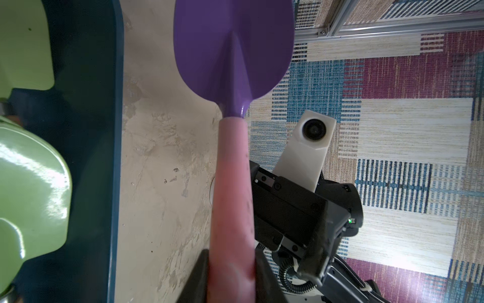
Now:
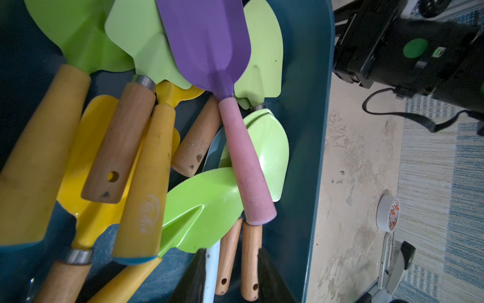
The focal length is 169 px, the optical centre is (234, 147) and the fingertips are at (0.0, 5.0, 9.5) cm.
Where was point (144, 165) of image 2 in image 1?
out of view
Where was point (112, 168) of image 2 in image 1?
out of view
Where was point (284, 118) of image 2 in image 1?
[68, 124]
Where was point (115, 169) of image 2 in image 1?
out of view
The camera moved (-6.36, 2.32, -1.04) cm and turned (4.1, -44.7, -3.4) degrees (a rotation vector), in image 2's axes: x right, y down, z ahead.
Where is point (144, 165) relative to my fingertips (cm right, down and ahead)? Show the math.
Same point in image 1: out of view, so can't triangulate
Depth by eye ≈ 11.7 cm
Right of the camera = (x − centre x) × depth / focal length = (144 − 234) × 11.7 / 169 = -6.2 cm
Down from the camera = (y − centre y) × depth / focal length = (165 − 147) × 11.7 / 169 = 1.2 cm
Offset = (right, down, depth) − fingertips = (-6.2, 1.2, 11.7) − (0.0, 5.0, 9.5) = (-6.2, -3.8, 2.2) cm
Between the fingers? no
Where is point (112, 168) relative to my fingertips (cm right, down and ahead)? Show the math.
Same point in image 1: out of view, so can't triangulate
Depth by eye ≈ 11.2 cm
Right of the camera = (x − centre x) × depth / focal length = (112 − 234) × 11.2 / 169 = -8.1 cm
Down from the camera = (y − centre y) × depth / focal length = (168 − 147) × 11.2 / 169 = 1.4 cm
Offset = (right, down, depth) − fingertips = (-8.1, 1.4, 11.2) − (0.0, 5.0, 9.5) = (-8.1, -3.6, 1.7) cm
Between the fingers? no
